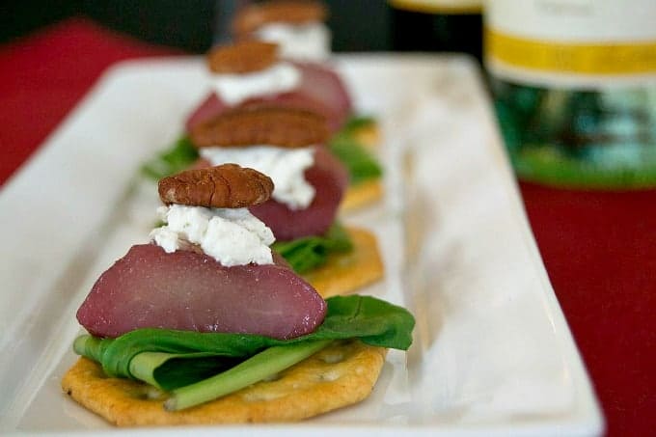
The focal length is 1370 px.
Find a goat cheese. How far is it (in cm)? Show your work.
Location: (216, 233)
Endpoints: (152, 230), (270, 244)
Size in pixels = sqrt((270 - 152)^2 + (244 - 230)^2) = 119 px
True size: about 2.3 cm
Distance from the camera = focal length * true size / size in pixels = 1370 * 2.3 / 119 = 26.5 cm
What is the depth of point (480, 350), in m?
0.28
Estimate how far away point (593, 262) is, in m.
0.33
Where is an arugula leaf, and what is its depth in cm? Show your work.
Location: (238, 347)
Endpoints: (79, 353), (412, 318)
Size in pixels = sqrt((412 - 79)^2 + (353 - 318)^2) = 335 px
True size: about 6.6 cm
Distance from the camera = focal length * true size / size in pixels = 1370 * 6.6 / 335 = 27.0 cm
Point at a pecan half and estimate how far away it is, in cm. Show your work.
Location: (261, 127)
Endpoints: (190, 130), (327, 125)
Size in pixels = sqrt((327 - 190)^2 + (130 - 125)^2) = 137 px
True size: about 3.3 cm
Distance from the camera = focal length * true size / size in pixels = 1370 * 3.3 / 137 = 33.0 cm
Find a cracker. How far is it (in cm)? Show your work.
Location: (244, 404)
Endpoints: (73, 398), (377, 378)
Size in pixels = sqrt((377 - 73)^2 + (398 - 378)^2) = 305 px
True size: about 5.9 cm
Distance from the camera = focal length * true size / size in pixels = 1370 * 5.9 / 305 = 26.5 cm
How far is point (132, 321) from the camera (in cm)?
27.4
